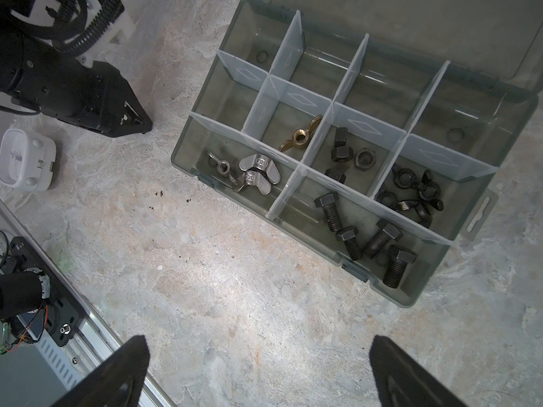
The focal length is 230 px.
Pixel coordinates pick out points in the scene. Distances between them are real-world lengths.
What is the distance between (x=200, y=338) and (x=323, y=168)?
26.8 cm

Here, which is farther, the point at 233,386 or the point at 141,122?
the point at 141,122

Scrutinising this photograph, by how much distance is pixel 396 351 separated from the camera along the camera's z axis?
7.8 cm

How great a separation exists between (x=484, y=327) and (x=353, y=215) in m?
0.163

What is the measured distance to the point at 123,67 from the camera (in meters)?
0.366

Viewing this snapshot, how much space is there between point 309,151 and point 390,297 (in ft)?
0.506

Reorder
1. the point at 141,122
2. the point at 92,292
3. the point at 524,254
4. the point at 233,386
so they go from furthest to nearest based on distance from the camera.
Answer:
the point at 92,292 > the point at 141,122 > the point at 233,386 > the point at 524,254

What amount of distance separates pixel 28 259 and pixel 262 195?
43.2 centimetres

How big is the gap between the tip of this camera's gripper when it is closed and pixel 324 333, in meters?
0.211

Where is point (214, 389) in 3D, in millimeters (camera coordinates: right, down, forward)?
(-77, 237, 291)

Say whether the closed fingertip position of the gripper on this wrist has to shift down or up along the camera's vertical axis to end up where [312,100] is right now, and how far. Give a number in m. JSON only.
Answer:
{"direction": "up", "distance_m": 0.158}

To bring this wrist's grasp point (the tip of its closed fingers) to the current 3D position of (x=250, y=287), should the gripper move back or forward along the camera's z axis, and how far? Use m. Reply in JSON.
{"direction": "forward", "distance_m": 0.202}

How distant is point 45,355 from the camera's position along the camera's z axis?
35.3cm

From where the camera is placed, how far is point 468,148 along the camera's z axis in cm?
25.6

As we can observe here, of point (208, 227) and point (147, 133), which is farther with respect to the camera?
point (147, 133)

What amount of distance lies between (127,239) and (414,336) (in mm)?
401

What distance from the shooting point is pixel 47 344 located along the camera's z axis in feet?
1.159

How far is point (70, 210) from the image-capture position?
0.371 m

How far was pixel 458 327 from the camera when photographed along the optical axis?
0.795 ft

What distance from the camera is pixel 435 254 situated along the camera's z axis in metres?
0.216

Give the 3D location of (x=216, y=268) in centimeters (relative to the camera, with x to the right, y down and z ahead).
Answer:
(-7.6, 8.5, 30.5)

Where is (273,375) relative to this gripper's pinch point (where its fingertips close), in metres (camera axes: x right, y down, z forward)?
(0.008, 0.148, 0.186)

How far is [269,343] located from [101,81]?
1.195 feet

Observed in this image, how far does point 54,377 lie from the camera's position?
0.345 metres

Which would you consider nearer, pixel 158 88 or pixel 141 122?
pixel 141 122

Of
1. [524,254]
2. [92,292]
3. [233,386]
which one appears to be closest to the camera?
[524,254]

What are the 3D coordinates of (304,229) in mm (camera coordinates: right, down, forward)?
(40, 32, 282)
